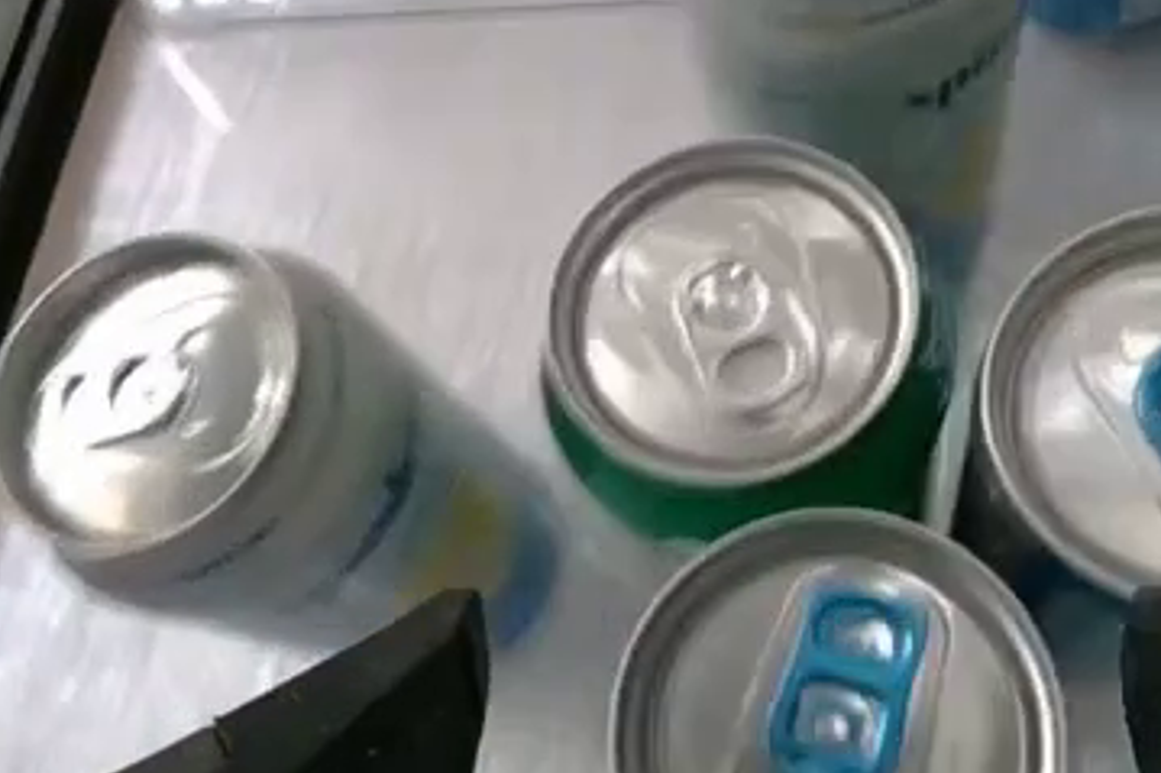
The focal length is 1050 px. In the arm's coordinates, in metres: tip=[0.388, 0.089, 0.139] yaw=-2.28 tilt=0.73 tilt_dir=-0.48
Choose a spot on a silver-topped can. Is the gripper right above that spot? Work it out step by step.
Silver-topped can: pixel (839, 713)
Spot straight below the gripper: (823, 671)
Gap right in the picture ≈ 0.002 m
Gap up in the picture ≈ -0.005 m
Picture right, in the arm's axes = (cos(yaw), sin(yaw)) = (cos(-2.28), sin(-2.28)) = (-0.651, -0.759)
Picture up, in the arm's axes = (-sin(yaw), cos(yaw)) = (0.759, -0.651)
Move = gap right × picture right + gap up × picture up = 0.002 × (-0.651, -0.759) + (-0.005) × (0.759, -0.651) = (-0.005, 0.002) m
Target = tip + move = (0.388, 0.089) + (-0.005, 0.002) = (0.383, 0.091) m
Distance to move = √((-0.005)² + 0.002²) = 0.005 m
Lined up (within 0.02 m)? 0.005 < 0.02, so yes
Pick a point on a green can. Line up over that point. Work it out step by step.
Green can: pixel (745, 370)
Spot straight below the gripper: (823, 671)
Gap right in the picture ≈ -0.010 m
Gap up in the picture ≈ 0.044 m
Picture right, in the arm's axes = (cos(yaw), sin(yaw)) = (cos(-2.28), sin(-2.28)) = (-0.651, -0.759)
Picture up, in the arm's axes = (-sin(yaw), cos(yaw)) = (0.759, -0.651)
Move = gap right × picture right + gap up × picture up = -0.010 × (-0.651, -0.759) + 0.044 × (0.759, -0.651) = (0.040, -0.021) m
Target = tip + move = (0.388, 0.089) + (0.040, -0.021) = (0.428, 0.068) m
Distance to move = √(0.040² + (-0.021)²) = 0.045 m
Lined up before the move (within 0.02 m)? 0.045 ≥ 0.02, so no
